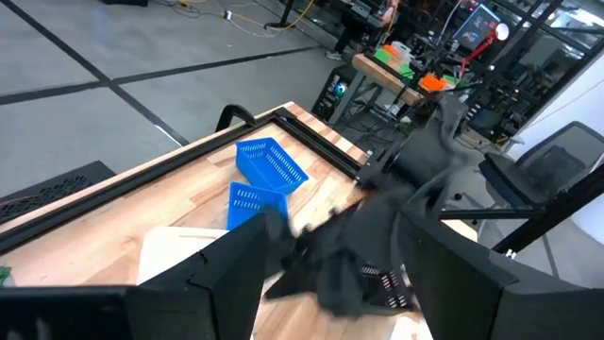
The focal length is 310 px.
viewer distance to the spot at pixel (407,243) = 0.099 m.
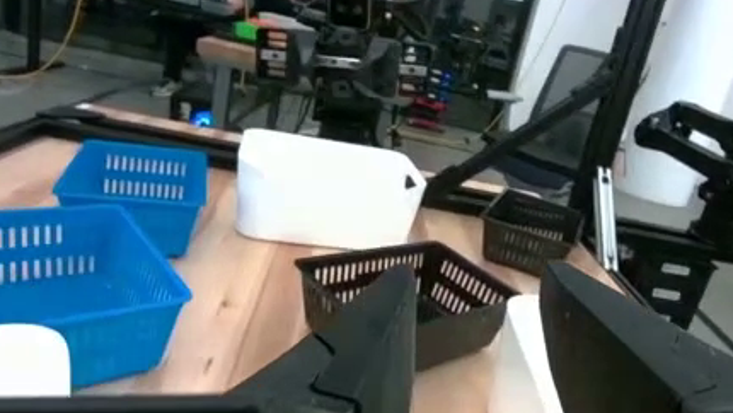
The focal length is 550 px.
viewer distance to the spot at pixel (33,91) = 3.903 m.
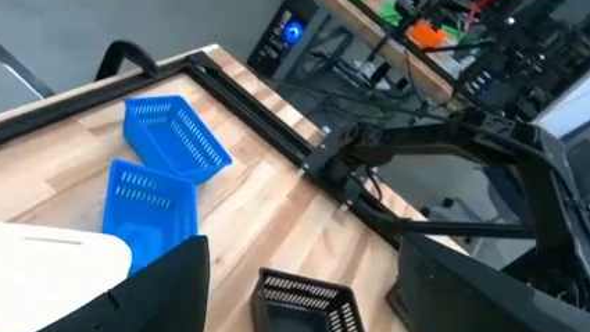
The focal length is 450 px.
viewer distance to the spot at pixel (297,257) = 0.715 m.
